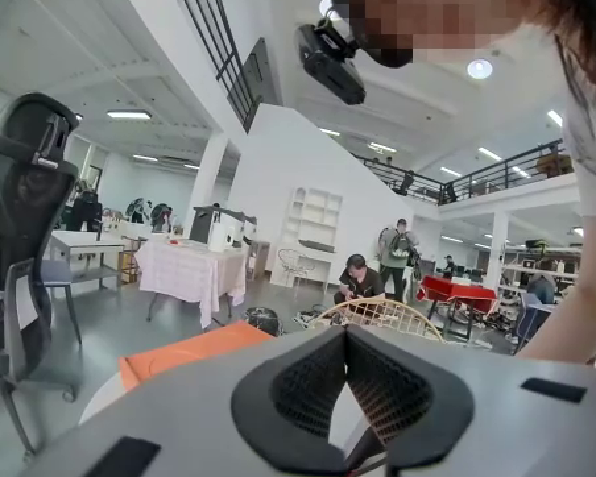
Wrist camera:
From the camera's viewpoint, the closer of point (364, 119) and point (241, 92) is point (241, 92).
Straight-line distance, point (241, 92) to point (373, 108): 4.19 metres.
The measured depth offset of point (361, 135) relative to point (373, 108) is 1.29 metres.
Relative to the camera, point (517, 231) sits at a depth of 3.45 metres.
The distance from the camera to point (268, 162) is 3.93 metres.
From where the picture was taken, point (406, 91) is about 4.24 metres away.
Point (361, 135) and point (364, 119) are 0.71 metres apart.
